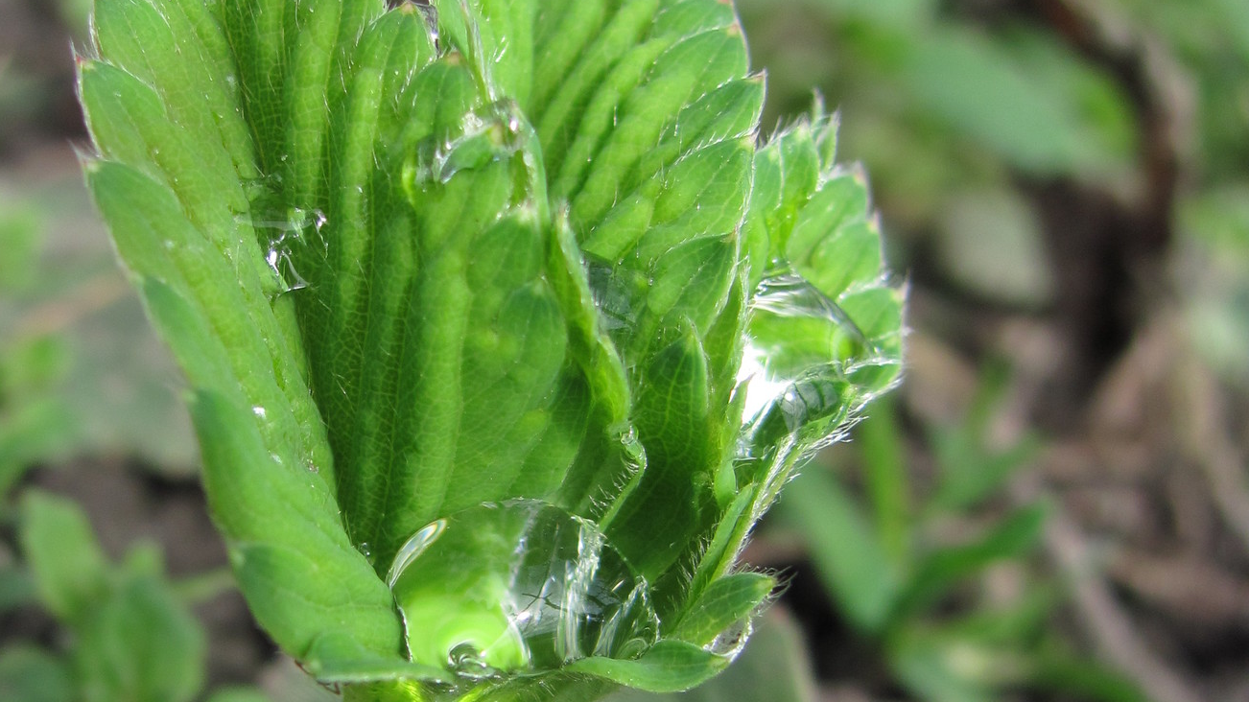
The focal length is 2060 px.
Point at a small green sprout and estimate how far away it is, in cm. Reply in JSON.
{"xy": [459, 386], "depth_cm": 7.8}
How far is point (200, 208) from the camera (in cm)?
7.7
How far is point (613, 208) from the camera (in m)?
0.081
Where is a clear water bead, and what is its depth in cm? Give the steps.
Position in the image: (517, 593)
Opposite edges: (392, 582), (650, 602)
Span in pixels = √((650 - 392)² + (602 - 582)²) = 259 px
True span ≈ 1.0 cm
Depth = focal length · true span / span in pixels = 2060 · 1.0 / 259 = 8.0 cm
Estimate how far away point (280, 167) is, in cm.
7.9
